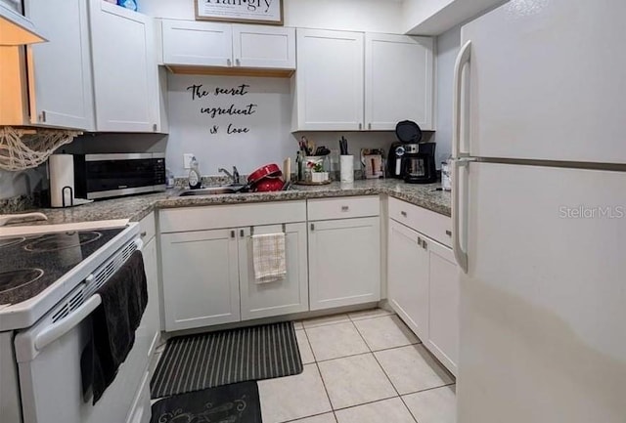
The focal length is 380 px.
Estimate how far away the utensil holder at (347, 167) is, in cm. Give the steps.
Edges: (346, 154), (347, 183)
True size ≈ 22.2 cm
Size in pixels = sqrt((347 - 346)^2 + (183 - 154)^2) = 29 px
Depth = focal length * true size / size in pixels = 380 * 22.2 / 29 = 290.9 cm
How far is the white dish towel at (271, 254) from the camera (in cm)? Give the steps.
Edges: (268, 233), (270, 281)
True size ≈ 31.3 cm
Size in pixels = sqrt((270 - 268)^2 + (281 - 233)^2) = 48 px
Depth = focal length * true size / size in pixels = 380 * 31.3 / 48 = 247.8 cm
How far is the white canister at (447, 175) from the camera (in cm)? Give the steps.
Edges: (447, 159), (447, 191)
True size ≈ 19.2 cm
Size in pixels = 191 - 159 = 32 px
Depth = focal length * true size / size in pixels = 380 * 19.2 / 32 = 228.0 cm
